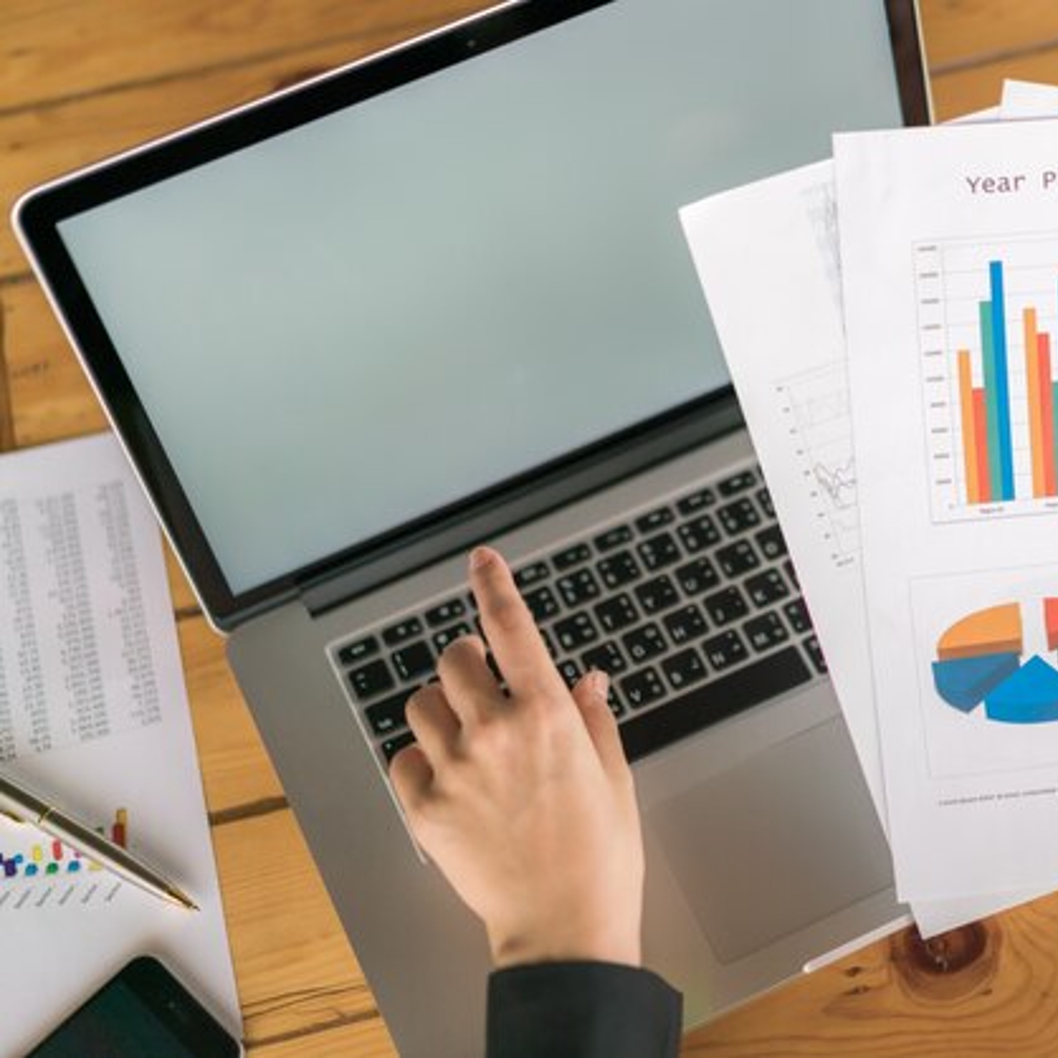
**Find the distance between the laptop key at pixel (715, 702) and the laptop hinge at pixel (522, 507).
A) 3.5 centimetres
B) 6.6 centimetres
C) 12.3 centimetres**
C

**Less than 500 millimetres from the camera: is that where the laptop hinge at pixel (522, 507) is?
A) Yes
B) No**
B

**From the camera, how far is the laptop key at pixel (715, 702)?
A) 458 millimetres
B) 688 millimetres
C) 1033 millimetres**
C

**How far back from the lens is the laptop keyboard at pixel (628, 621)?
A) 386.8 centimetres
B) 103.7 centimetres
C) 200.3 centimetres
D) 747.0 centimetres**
B

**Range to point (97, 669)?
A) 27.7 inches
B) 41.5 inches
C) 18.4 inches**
B

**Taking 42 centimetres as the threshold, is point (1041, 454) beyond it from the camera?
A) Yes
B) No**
A

